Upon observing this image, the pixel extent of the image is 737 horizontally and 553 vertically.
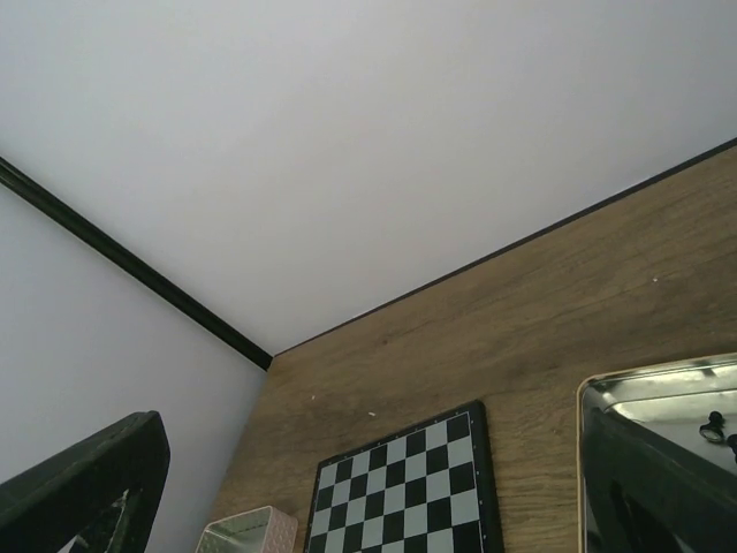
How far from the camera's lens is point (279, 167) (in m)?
0.746

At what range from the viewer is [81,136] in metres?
0.783

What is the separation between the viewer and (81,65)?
0.690 meters

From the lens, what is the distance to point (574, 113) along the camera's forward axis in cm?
59.9

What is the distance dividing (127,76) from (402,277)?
56.4cm

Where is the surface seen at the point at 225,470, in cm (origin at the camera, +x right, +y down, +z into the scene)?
(-30.1, 41.3, 95.0)

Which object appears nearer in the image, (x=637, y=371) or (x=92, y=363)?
(x=637, y=371)

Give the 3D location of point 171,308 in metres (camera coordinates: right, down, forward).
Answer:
(-0.443, 0.072, 1.015)

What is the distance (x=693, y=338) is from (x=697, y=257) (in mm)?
105

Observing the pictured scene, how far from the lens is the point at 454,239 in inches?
30.58

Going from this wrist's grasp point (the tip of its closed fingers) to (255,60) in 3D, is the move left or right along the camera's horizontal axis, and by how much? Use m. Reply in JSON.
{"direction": "left", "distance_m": 0.159}

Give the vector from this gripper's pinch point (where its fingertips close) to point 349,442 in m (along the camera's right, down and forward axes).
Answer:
(-0.027, 0.221, 0.593)

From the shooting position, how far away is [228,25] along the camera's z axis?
606 mm

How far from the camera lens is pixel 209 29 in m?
0.614

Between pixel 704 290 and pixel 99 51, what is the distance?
854 millimetres

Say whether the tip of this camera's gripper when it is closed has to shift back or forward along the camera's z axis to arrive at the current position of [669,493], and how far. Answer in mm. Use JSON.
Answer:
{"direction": "back", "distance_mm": 28}

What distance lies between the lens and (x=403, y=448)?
0.580 meters

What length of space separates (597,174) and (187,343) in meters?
0.875

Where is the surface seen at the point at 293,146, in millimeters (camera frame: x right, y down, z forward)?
(-117, -206, 715)

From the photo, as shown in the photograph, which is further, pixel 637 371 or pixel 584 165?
pixel 584 165

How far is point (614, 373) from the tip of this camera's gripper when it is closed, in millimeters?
389

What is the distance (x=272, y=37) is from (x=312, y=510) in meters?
0.652

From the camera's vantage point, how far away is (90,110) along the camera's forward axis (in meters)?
0.743

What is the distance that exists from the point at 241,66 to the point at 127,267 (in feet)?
1.771

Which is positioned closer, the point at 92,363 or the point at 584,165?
the point at 584,165

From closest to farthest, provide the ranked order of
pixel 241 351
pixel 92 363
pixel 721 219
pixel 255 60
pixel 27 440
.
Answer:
pixel 721 219 → pixel 255 60 → pixel 27 440 → pixel 92 363 → pixel 241 351

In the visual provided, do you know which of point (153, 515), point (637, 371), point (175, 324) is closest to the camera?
point (153, 515)
